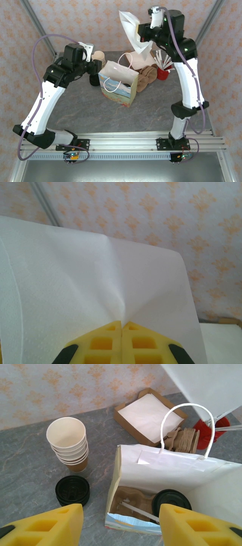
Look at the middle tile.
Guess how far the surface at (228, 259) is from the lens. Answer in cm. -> Approximately 40.9cm
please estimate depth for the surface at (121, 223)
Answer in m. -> Approximately 0.536m
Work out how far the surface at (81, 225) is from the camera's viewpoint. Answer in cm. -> Approximately 66.4cm
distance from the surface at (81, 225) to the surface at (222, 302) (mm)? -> Approximately 641mm
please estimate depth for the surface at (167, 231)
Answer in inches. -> Approximately 18.0in
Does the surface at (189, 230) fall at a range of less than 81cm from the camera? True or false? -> True
